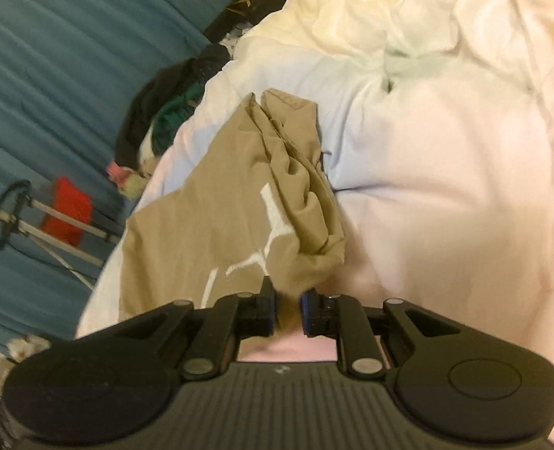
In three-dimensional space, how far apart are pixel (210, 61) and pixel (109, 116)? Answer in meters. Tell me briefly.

About 0.702 meters apart.

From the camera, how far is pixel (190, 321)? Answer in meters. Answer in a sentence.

It's 0.082 meters away.

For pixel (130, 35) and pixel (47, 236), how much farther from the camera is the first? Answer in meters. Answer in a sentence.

Pixel (130, 35) is 0.199 meters farther back.

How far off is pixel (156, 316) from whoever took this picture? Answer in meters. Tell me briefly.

Roughly 0.080 meters from the viewpoint.

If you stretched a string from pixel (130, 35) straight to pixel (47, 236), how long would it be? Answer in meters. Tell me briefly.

approx 1.065 meters

